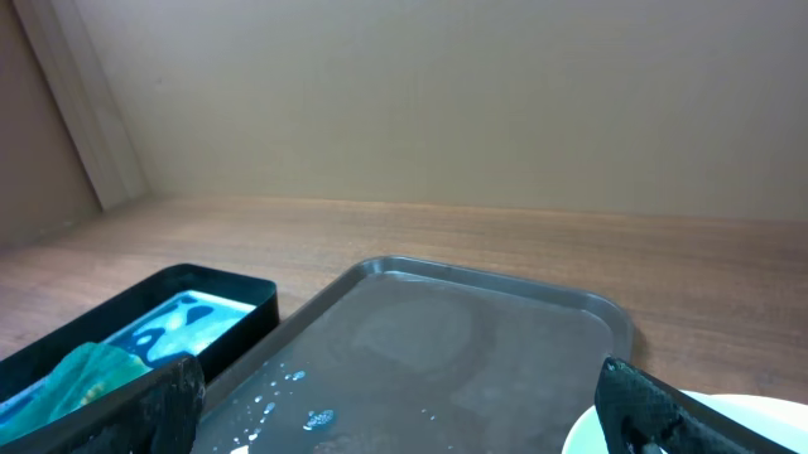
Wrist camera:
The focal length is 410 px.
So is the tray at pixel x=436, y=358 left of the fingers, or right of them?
right
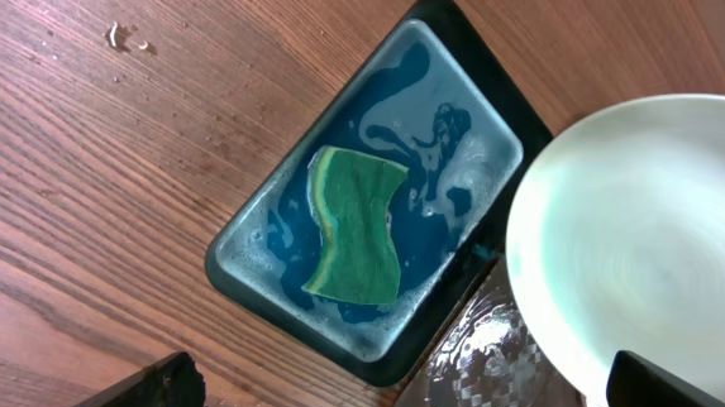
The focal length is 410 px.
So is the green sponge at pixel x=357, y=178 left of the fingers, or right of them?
left
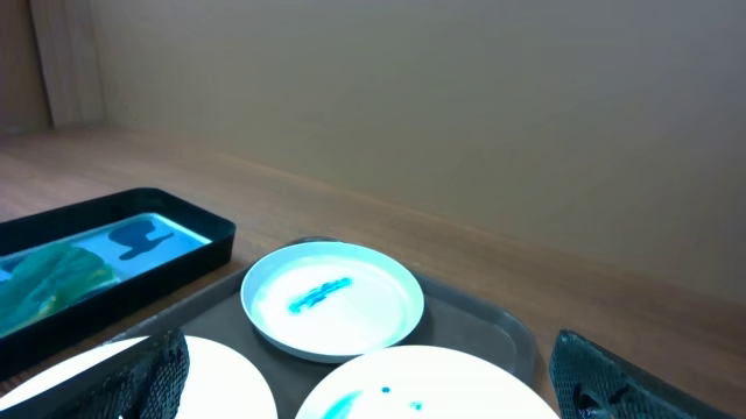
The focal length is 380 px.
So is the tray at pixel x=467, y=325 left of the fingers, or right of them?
right
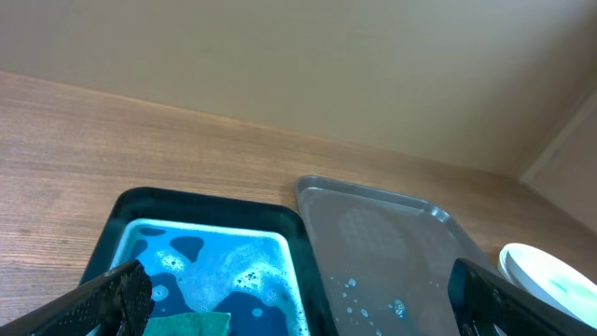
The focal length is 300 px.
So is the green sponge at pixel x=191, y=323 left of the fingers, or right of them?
left
